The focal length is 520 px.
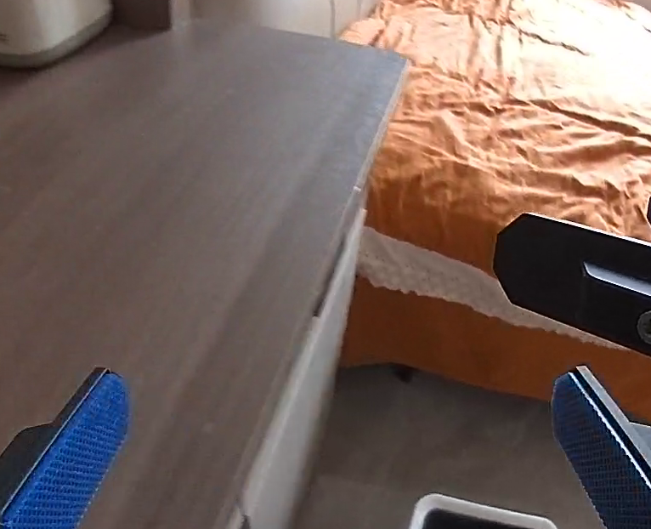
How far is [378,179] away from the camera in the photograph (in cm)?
74.2

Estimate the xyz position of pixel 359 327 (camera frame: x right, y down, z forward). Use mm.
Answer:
(57, 109, 894)

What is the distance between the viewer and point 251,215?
9.93 inches

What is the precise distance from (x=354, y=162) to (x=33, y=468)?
243 millimetres

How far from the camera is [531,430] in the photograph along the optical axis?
3.383ft

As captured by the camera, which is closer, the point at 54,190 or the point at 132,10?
the point at 54,190

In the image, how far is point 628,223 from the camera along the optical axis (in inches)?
28.43

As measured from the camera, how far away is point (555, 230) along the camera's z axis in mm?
87

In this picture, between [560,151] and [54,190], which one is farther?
[560,151]

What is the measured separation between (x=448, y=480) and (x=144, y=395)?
914 millimetres

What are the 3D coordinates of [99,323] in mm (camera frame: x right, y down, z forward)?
(-92, 25, 198)

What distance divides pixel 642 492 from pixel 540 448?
1080 millimetres

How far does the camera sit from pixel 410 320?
85.9cm

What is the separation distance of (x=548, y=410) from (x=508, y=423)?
108mm

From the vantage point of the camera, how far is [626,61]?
4.045ft

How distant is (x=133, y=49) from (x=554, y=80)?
97.4 centimetres

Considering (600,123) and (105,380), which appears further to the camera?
(600,123)

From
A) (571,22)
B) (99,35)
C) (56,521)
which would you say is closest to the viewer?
(56,521)

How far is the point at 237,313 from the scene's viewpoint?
0.689 ft

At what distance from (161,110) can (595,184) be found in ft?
2.349

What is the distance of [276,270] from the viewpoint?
0.749 ft

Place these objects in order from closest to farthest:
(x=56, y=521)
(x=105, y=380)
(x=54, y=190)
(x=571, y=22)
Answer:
(x=56, y=521) → (x=105, y=380) → (x=54, y=190) → (x=571, y=22)

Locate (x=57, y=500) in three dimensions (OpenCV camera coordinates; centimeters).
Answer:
(-4.8, 4.3, 7.8)
